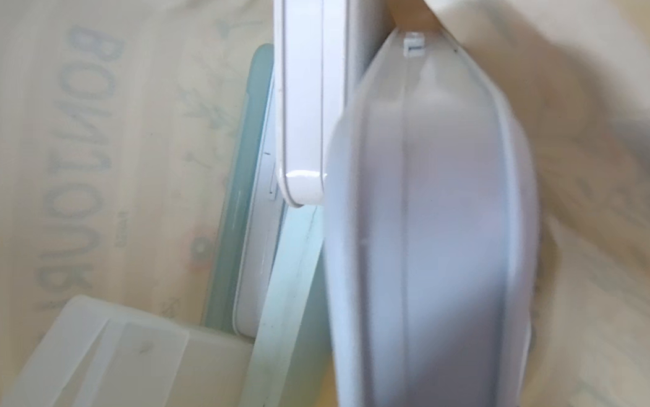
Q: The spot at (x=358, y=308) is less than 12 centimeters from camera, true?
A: yes
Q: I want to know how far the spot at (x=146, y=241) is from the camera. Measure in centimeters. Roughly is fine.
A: about 27 centimeters
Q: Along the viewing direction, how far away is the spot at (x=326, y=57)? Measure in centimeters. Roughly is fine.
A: about 13 centimeters
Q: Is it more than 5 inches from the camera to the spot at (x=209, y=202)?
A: yes
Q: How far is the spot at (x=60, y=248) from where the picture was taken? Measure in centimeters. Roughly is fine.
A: about 25 centimeters
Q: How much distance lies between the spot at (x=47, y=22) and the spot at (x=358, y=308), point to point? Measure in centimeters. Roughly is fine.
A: about 22 centimeters
